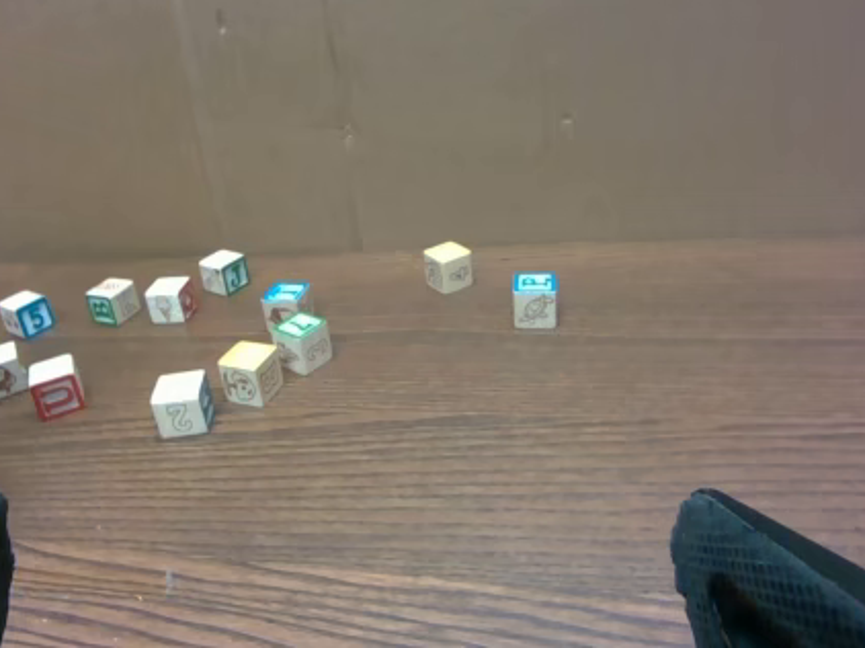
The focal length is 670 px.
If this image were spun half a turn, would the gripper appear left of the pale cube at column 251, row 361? yes
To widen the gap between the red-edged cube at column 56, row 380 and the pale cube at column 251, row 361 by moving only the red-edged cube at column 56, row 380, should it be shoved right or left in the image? left
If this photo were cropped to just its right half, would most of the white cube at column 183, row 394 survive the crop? no
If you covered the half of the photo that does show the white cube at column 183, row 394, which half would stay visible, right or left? right
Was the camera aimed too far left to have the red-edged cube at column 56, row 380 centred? no
